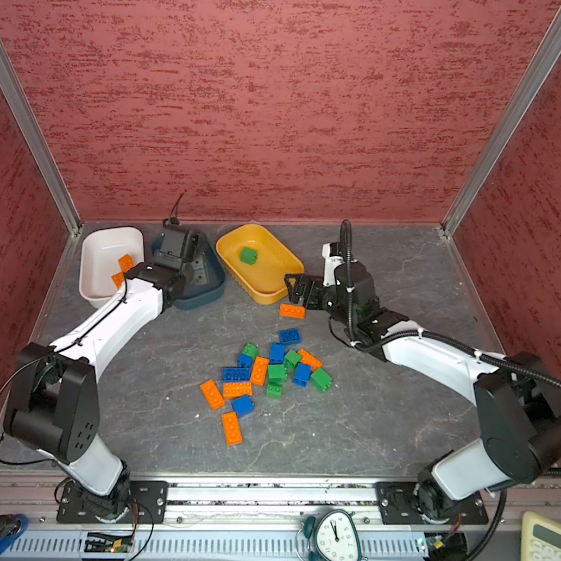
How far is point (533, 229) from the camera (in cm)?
92.1
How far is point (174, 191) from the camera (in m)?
1.175
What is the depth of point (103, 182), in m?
1.153
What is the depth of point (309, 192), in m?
1.173
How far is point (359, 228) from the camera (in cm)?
124.0
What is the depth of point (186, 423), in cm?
85.9
